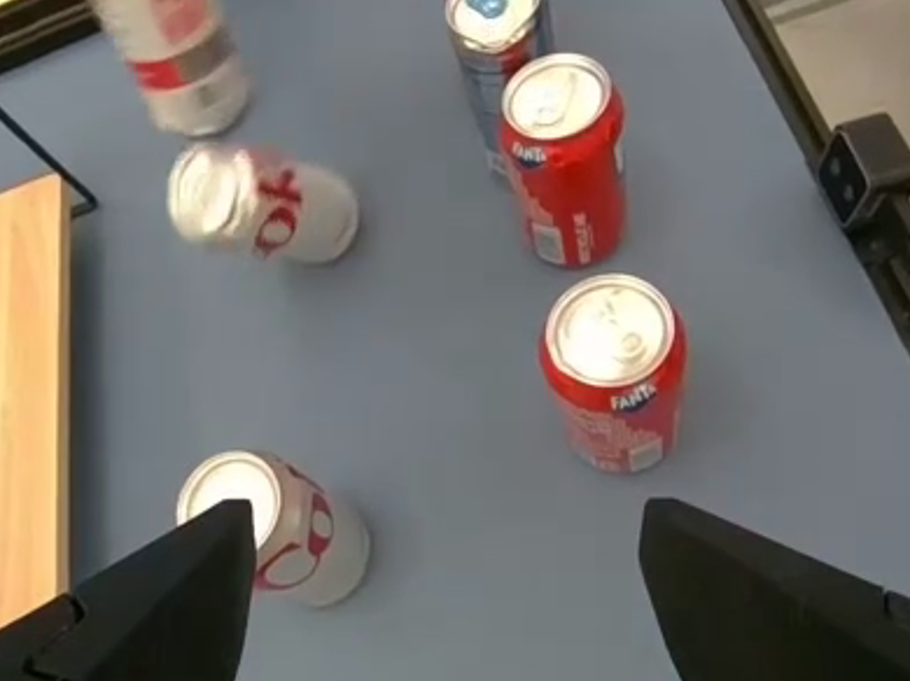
What direction, left or right, puts the gripper in line with the white can near (260, 204)? Format: JSON
=> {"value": "left"}
Fingertips to the red can near (561, 101): how far, in metres? Format: JSON
=> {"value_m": 0.331}
Tell me how far into the scene the white can near (260, 204) sits, measured from the camera. (in metres) Format: JSON
=> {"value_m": 0.450}
